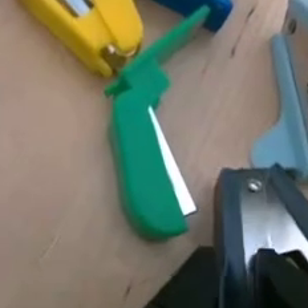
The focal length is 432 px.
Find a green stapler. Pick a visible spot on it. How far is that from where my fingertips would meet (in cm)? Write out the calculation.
Where the fingertips would meet: pixel (241, 269), depth ≈ 10.9 cm
Green stapler: pixel (148, 157), depth ≈ 11.0 cm
Ahead = object depth − fingertip depth = 11.0 − 10.9 = 0.1 cm
Right of the fingertips ≈ -2.4 cm
Down from the fingertips ≈ -2.8 cm
Total distance = √(ahead² + right² + down²) = √(0.1² + (-2.4)² + (-2.8)²) = 3.7 cm
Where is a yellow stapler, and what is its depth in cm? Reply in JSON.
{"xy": [75, 5], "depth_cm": 11.1}
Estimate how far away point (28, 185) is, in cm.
11.4
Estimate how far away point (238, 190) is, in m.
0.113
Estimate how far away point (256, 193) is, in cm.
11.3
